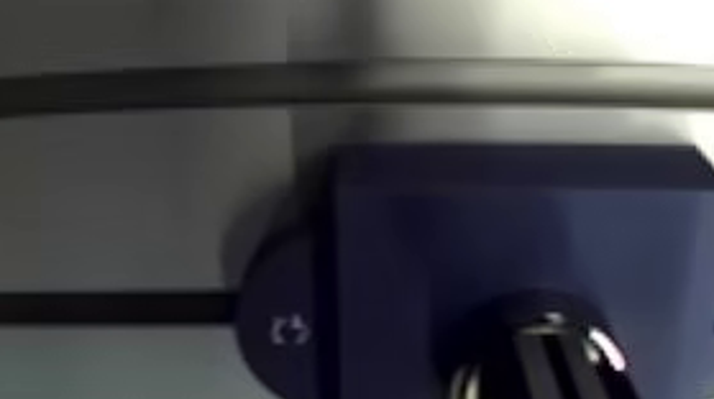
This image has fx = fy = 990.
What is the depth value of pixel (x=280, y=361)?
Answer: about 205 millimetres
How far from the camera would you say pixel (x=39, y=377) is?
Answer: about 221 millimetres
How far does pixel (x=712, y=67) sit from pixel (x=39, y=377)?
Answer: about 166 millimetres
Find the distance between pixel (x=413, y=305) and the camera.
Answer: about 184 millimetres
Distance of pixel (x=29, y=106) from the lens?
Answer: about 200 millimetres
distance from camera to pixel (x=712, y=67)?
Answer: about 195 millimetres
